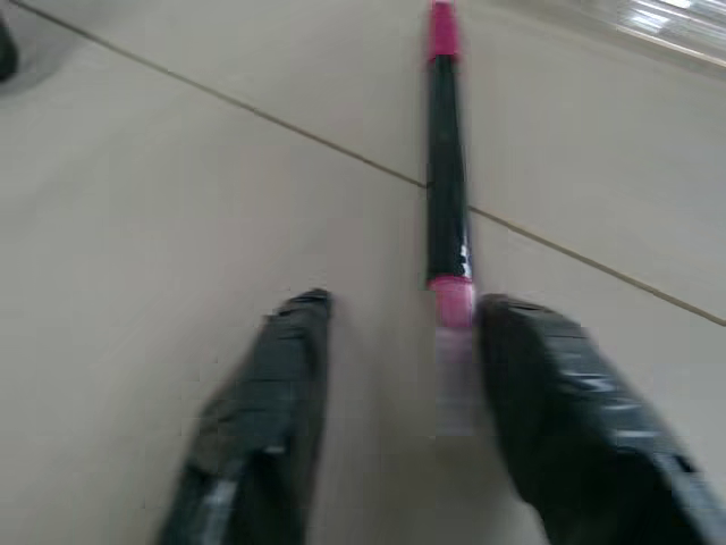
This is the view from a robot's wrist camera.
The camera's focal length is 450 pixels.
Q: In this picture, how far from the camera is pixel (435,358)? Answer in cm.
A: ~9.5 cm
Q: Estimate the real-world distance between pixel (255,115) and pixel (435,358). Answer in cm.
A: ~9.5 cm
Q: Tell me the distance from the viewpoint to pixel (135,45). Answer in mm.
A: ~159 mm
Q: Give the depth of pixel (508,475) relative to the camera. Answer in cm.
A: ~7.8 cm
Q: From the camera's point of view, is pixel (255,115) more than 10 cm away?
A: Yes
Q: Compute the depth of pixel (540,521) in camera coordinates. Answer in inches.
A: ~2.7 in
